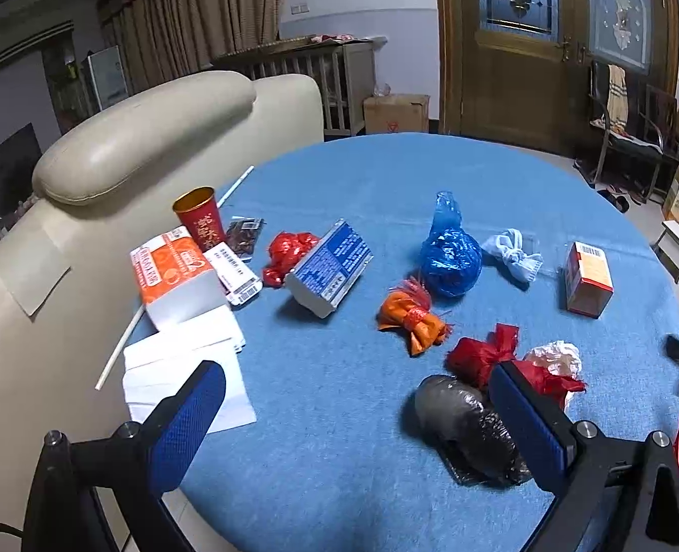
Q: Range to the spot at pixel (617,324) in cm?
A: 25.5 centimetres.
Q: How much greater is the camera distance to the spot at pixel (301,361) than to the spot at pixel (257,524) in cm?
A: 11.2 centimetres.
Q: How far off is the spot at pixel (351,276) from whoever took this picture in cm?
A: 31.8 centimetres.
